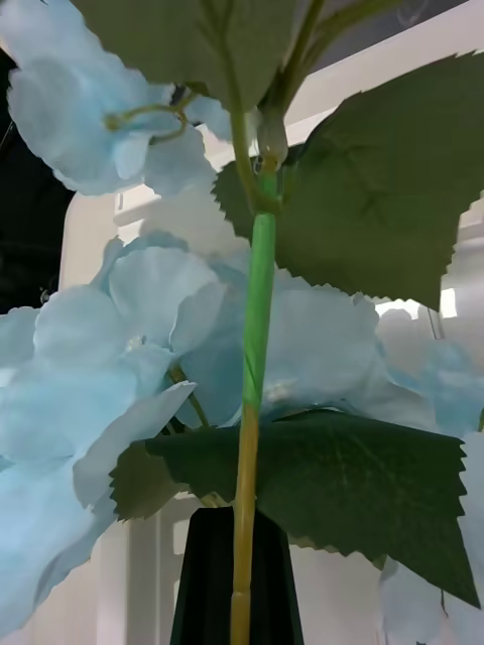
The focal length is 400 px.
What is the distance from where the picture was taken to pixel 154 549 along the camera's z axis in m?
0.182

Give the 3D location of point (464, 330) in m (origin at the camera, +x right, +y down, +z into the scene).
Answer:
(0.135, 0.004, 0.237)

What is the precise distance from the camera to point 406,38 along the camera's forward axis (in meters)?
0.328

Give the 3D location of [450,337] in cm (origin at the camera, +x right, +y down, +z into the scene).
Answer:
(12.7, 0.9, 23.8)

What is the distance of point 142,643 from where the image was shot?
164 mm

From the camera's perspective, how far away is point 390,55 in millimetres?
329

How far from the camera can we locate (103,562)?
0.172 metres

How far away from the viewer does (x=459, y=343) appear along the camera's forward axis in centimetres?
23.4

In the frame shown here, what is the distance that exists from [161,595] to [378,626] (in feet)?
0.389

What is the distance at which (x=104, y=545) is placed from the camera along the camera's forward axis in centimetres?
17.4

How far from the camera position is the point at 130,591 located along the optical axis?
0.544 ft

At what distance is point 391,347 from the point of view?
0.823 ft

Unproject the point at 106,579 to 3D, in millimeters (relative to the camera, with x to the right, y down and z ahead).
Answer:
(-58, 111, 169)

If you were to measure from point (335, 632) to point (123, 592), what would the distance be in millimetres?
126
